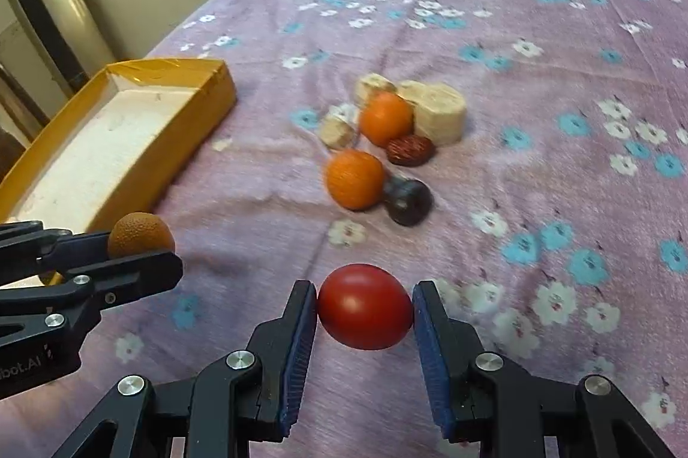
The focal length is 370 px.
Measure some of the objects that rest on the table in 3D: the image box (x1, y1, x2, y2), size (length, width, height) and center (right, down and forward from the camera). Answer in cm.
dark purple fruit: [383, 177, 434, 227], [2.6, 2.3, 1.6], [3.6, -1.3, 20.1] cm
orange fruit: [325, 149, 385, 210], [3.1, 2.9, 2.6], [0.7, -2.4, 21.0] cm
beige banana piece: [414, 83, 467, 147], [3.0, 2.9, 3.1], [6.4, -6.9, 22.1] cm

